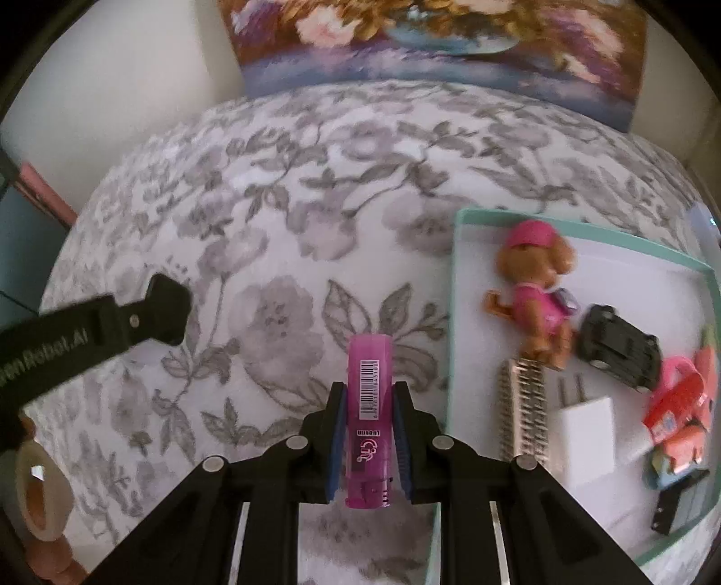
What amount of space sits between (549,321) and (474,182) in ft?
0.404

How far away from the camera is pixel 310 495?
6.5 centimetres

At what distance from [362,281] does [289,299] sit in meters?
0.048

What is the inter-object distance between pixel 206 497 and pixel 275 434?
96mm

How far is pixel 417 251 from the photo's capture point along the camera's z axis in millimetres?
169

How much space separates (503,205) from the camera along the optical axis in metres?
0.171

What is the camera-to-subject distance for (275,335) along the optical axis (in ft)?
0.539

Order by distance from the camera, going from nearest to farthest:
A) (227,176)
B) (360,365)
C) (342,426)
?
1. (342,426)
2. (360,365)
3. (227,176)

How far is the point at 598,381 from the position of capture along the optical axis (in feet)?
0.391

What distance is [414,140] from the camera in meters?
0.207

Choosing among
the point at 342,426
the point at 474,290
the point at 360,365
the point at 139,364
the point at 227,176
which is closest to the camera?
the point at 342,426

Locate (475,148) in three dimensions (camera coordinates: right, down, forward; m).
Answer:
(0.096, -0.147, 0.195)

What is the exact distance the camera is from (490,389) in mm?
132

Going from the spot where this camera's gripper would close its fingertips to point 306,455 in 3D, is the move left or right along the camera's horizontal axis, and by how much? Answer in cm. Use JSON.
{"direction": "left", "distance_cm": 1.8}

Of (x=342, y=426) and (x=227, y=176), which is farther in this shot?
(x=227, y=176)

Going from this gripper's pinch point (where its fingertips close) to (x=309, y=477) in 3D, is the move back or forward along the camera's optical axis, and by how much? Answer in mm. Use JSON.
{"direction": "back", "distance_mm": 61}

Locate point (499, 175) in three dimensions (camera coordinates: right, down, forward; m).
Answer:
(0.107, -0.113, 0.181)

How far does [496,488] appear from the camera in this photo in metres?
0.061

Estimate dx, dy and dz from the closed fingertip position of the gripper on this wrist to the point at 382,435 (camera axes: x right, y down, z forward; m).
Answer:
(0.006, 0.014, -0.019)

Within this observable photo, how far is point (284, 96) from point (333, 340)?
366 mm

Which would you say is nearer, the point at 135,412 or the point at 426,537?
the point at 426,537

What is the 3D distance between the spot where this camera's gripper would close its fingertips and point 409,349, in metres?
0.036

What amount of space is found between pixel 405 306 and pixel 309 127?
0.227m

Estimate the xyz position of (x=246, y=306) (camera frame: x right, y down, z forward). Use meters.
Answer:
(-0.080, -0.007, 0.175)

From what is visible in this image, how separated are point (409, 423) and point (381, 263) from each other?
106 mm

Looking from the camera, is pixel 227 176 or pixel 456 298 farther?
pixel 227 176

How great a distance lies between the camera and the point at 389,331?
0.154 meters
